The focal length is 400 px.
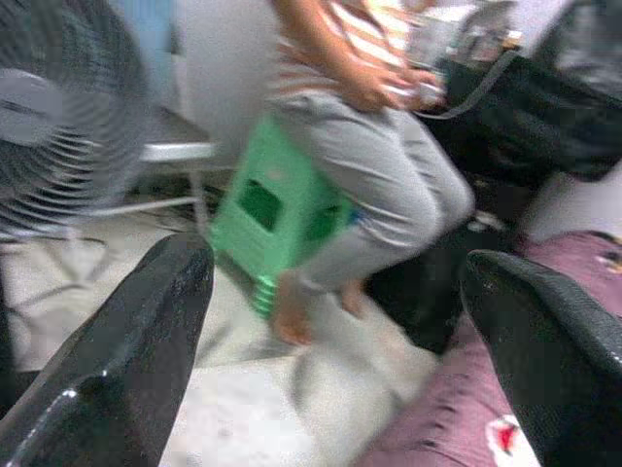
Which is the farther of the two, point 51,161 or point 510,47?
point 510,47

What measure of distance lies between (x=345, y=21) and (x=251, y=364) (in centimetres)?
84.6

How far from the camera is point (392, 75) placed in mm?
859

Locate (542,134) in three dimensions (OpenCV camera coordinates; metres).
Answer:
(0.659, -0.288, 1.131)

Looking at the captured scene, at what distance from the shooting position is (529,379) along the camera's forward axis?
0.245 feet

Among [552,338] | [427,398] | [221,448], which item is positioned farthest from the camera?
[221,448]

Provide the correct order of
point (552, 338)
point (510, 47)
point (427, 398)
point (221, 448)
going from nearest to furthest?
point (552, 338)
point (427, 398)
point (221, 448)
point (510, 47)

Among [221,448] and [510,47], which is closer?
[221,448]

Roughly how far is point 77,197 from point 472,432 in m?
0.558

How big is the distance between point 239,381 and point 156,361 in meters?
0.975

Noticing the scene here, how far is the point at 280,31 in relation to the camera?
911 mm

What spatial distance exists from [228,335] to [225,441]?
0.286 meters

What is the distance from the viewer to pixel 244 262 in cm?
116.1

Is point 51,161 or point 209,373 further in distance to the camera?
point 209,373

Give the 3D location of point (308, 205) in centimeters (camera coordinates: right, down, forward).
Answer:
(-1.2, -7.5, 102.3)

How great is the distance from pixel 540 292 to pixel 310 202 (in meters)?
0.952

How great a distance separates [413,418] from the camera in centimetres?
61.6

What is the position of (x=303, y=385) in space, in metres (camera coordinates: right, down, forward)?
(-0.025, 0.386, 1.016)

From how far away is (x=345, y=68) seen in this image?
82.2cm

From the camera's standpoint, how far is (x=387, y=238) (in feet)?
2.796

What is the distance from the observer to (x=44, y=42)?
0.347 metres

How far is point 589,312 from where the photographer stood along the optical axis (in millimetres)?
67
